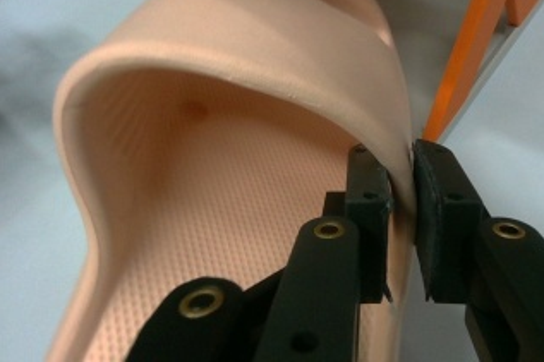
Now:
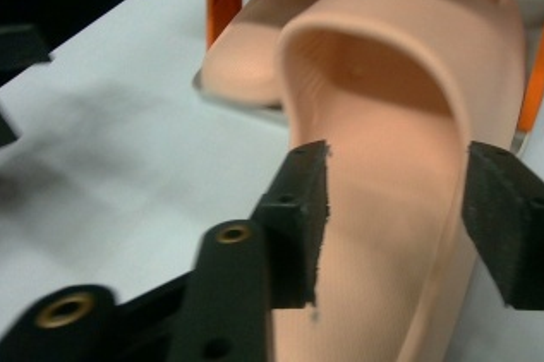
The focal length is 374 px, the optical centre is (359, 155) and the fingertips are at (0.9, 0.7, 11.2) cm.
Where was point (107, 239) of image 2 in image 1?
[29, 185]
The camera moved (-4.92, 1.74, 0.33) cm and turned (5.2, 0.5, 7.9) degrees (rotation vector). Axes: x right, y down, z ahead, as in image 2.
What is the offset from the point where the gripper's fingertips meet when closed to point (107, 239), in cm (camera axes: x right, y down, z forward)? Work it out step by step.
Match in image 1: (29, 185)
Lens distortion: small
Without the rotation = (29, 185) rotated by (-5.2, -0.5, -7.9) degrees = (27, 267)
Disparity in x = 27 - 107 = -80 px
Pixels from centre = 27 - 359 = -332 px
Depth = (focal length · move right - pixels from centre · move ahead) / disparity = (374 · (-4.92) - (-332) · 0.33) / (-80) = (-1840.08 - (-109.56)) / (-80) = -1730.52 / (-80) = 21.6 cm
Right of the camera ≈ -14.7 cm
Down from the camera ≈ 4.9 cm
Offset = (right, down, depth) - fingertips = (-14.7, 4.9, 21.6) - (0.9, 0.7, 11.2) = (-15.6, 4.2, 10.4) cm
Would closing now pinch that exact spot? no
